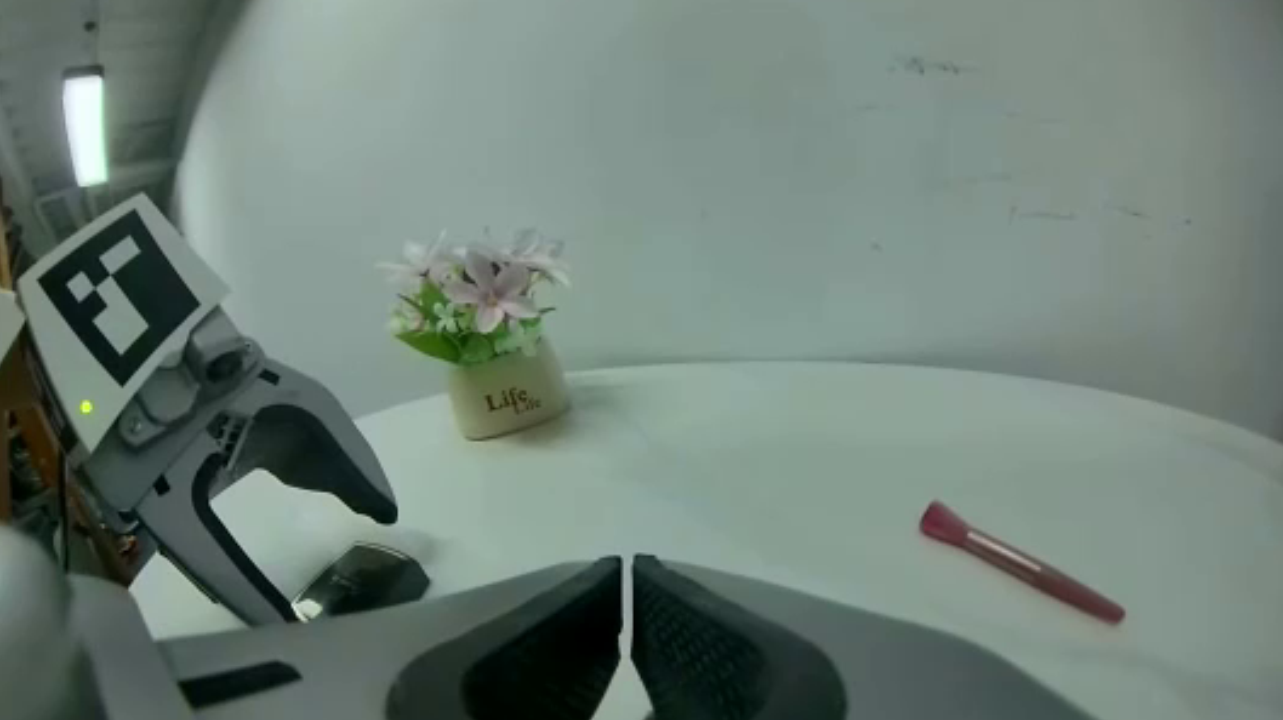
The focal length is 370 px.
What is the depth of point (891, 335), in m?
0.355
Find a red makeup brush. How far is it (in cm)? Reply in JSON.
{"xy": [937, 524], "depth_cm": 15.1}
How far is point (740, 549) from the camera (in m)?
0.180
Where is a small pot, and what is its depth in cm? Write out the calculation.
Location: (505, 393)
Edge pixels: (455, 408), (561, 376)
Size in pixels = sqrt((561 - 455)^2 + (408 - 376)^2) = 111 px
Actual size ≈ 11.0 cm
Depth = focal length * actual size / size in pixels = 370 * 11.0 / 111 = 36.7 cm
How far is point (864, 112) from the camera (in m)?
0.283
